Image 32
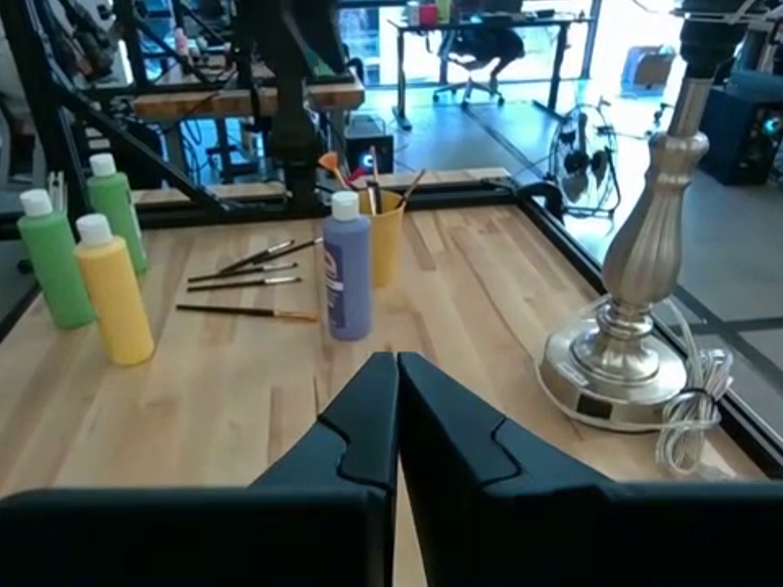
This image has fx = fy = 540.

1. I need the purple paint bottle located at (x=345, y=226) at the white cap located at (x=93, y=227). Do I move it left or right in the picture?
Left
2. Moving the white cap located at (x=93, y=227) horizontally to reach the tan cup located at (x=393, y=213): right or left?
Right
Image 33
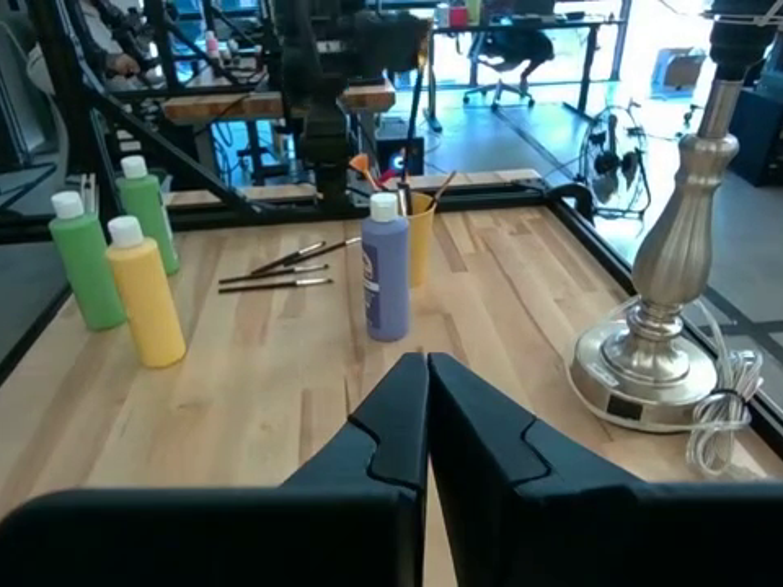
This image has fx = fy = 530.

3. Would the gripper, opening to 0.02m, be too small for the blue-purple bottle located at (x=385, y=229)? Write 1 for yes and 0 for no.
1
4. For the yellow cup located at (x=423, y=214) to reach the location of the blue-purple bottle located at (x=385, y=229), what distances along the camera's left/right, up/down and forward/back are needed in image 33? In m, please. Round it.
0.04m left; 0.03m down; 0.11m back
